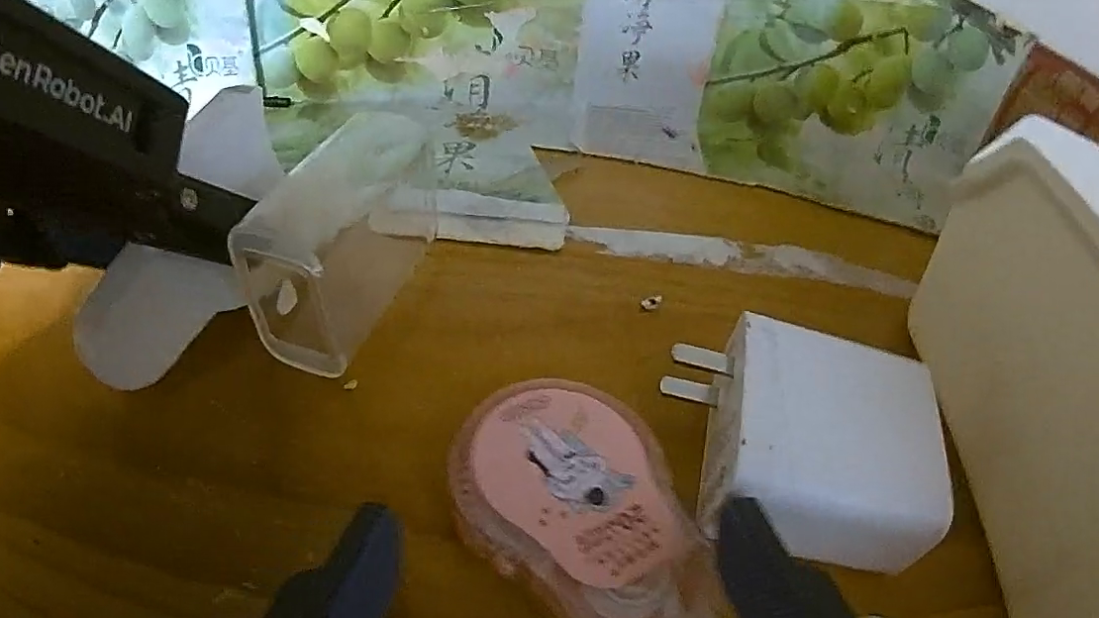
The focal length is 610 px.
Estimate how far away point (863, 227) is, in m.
0.238
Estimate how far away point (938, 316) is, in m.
0.170
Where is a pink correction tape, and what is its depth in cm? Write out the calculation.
Location: (559, 477)
Opposite edges: (548, 604), (670, 481)
Apparent span = √((670 − 548)² + (604 − 481)²) = 173 px
True span ≈ 3.6 cm
Distance from the camera = focal length × true span / apparent span = 610 × 3.6 / 173 = 12.7 cm
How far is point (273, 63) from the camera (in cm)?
24.0
